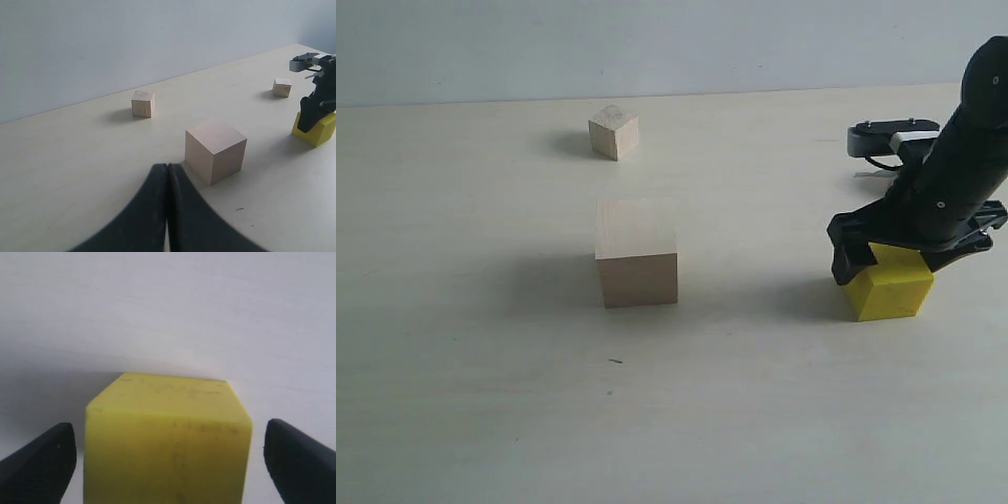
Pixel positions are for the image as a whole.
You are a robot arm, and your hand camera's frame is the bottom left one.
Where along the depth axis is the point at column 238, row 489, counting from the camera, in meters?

0.096 meters

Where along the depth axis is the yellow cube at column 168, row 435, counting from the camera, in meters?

0.096 meters

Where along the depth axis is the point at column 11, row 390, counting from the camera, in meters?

0.166 meters

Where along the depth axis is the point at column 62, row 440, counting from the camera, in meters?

0.105 meters

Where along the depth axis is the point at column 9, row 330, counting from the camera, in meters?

0.159 meters

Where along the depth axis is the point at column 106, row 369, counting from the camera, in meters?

0.157 meters

